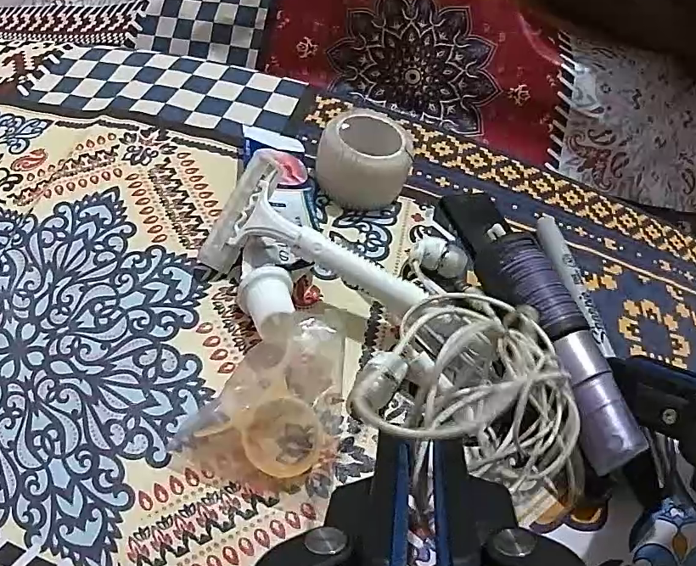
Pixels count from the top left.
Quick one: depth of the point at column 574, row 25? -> Roughly 303 mm.
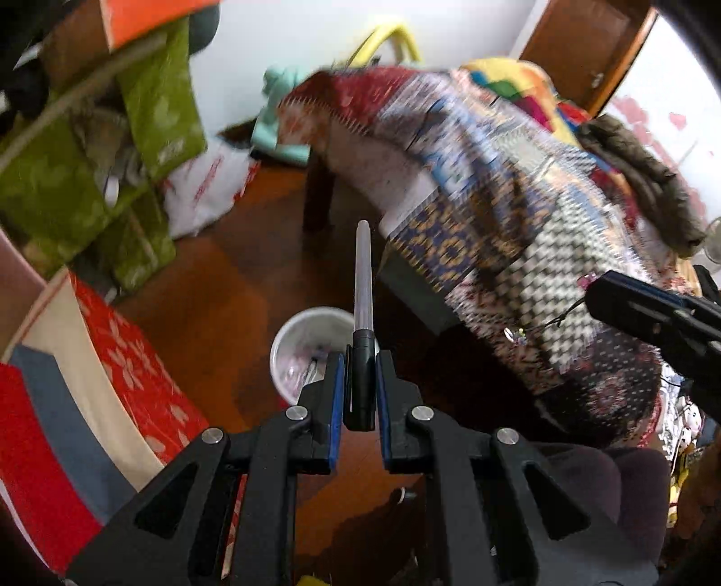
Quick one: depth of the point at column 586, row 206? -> Roughly 386 mm.
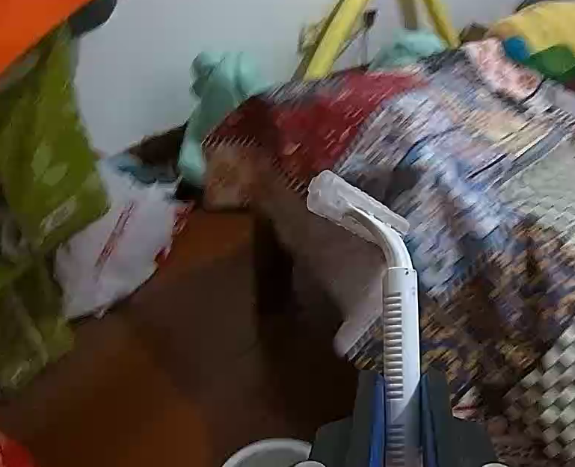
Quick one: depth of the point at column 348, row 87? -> Roughly 528 mm.
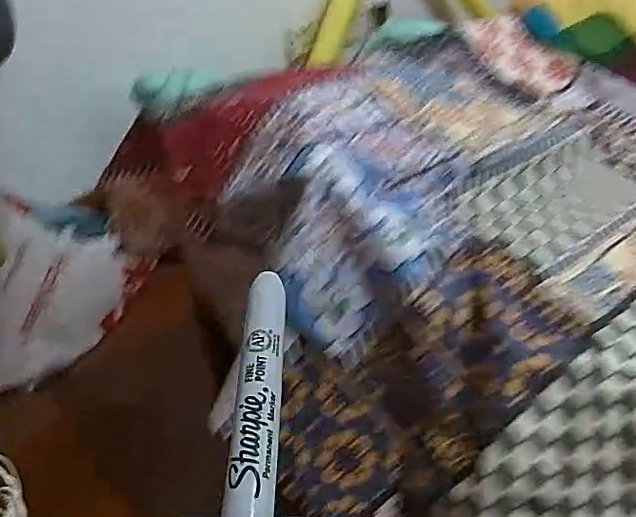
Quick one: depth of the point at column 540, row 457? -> Roughly 324 mm.
